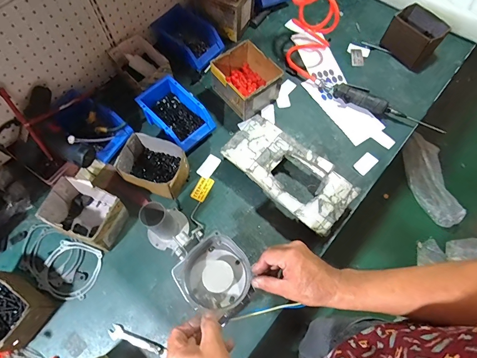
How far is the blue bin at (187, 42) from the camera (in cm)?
90.4
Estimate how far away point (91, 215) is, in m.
0.649
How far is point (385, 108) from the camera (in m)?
0.840
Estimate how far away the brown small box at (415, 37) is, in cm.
92.5
